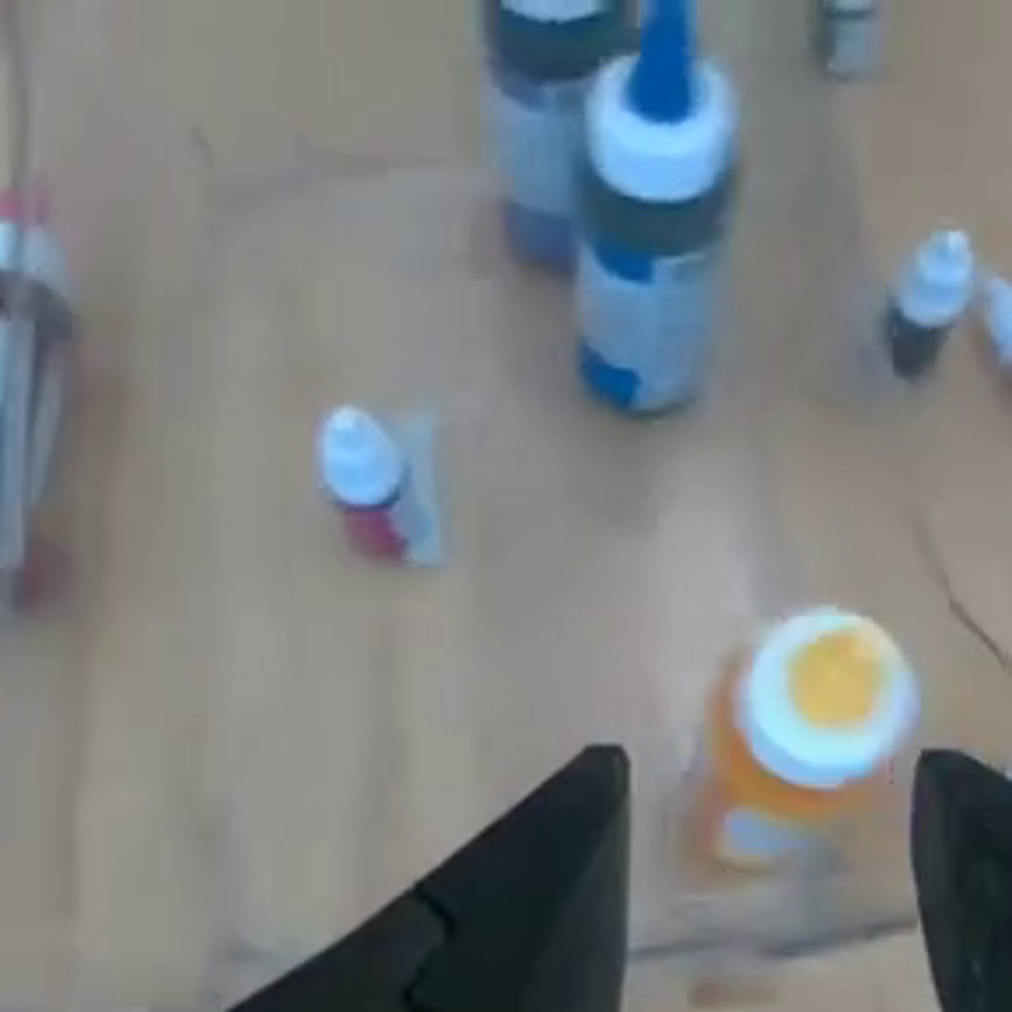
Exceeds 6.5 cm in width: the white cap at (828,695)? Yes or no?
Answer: No.
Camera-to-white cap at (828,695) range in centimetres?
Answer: 17.9 cm.
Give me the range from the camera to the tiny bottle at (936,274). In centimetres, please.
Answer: 28.5 cm.
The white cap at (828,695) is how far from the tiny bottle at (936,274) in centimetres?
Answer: 15.1 cm.
